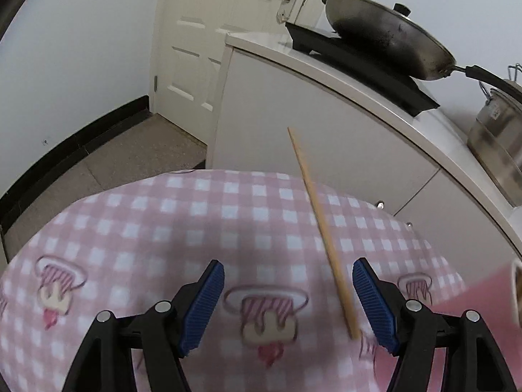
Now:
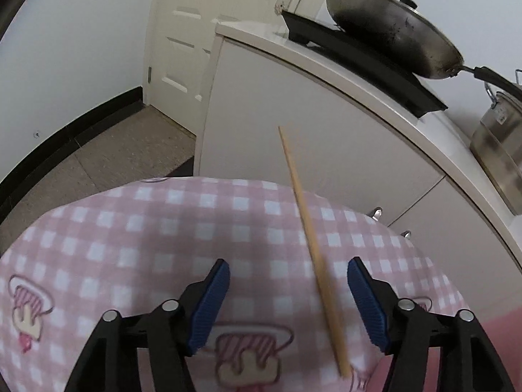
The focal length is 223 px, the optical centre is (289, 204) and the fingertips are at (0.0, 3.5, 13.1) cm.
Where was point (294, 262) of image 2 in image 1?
[306, 237]
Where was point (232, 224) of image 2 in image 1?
[252, 207]
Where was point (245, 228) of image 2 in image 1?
[263, 210]
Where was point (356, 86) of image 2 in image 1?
[355, 89]
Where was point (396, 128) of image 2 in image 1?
[393, 127]
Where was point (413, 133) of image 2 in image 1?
[408, 130]
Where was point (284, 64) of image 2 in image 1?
[288, 71]
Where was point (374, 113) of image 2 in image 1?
[372, 113]
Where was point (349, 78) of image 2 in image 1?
[348, 83]
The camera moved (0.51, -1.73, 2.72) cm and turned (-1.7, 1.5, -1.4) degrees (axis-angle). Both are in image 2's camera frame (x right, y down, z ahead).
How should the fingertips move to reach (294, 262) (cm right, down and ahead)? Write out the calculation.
Match in image 1: (306, 237)
Lens distortion: small
With the camera's turn undone = (306, 237) rotated by (1.7, -1.5, 1.4) degrees = (299, 231)
Parallax in y = 231 - 262 = -31 px
Pixels from centre = 231 - 204 = 27 px
Depth = (focal length · move down - pixels from centre · move ahead) / parallax = (223 · (-1.73) - 27 · 2.72) / (-31) = (-385.79 - 73.44) / (-31) = -459.23 / (-31) = 14.8 cm
Right of the camera = (x - centre x) · depth / focal length = (294 - 289) · 14.8 / 223 = 0.3 cm
Down from the camera = (y - centre y) · depth / focal length = (262 - 204) · 14.8 / 223 = 3.8 cm
From the fingertips = (right, down, depth) - fingertips = (0.3, 3.8, 14.8) - (0.0, 3.5, 13.1) = (0.3, 0.3, 1.7) cm
Between the fingers? no
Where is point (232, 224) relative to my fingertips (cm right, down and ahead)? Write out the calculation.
Match in image 1: (252, 207)
Lens distortion: small
With the camera's turn undone = (252, 207) rotated by (1.7, -1.5, 1.4) degrees = (246, 199)
Parallax in y = 199 - 224 = -25 px
Pixels from centre = 199 - 204 = -5 px
Depth = (focal length · move down - pixels from centre · move ahead) / parallax = (223 · (-1.73) - (-5) · 2.72) / (-25) = (-385.79 - (-13.6)) / (-25) = -372.19 / (-25) = 14.9 cm
Right of the camera = (x - centre x) · depth / focal length = (232 - 289) · 14.9 / 223 = -3.8 cm
Down from the camera = (y - centre y) · depth / focal length = (224 - 204) · 14.9 / 223 = 1.3 cm
From the fingertips = (right, down, depth) - fingertips = (-3.8, 1.3, 14.9) - (0.0, 3.5, 13.1) = (-3.8, -2.2, 1.8) cm
Between the fingers? no
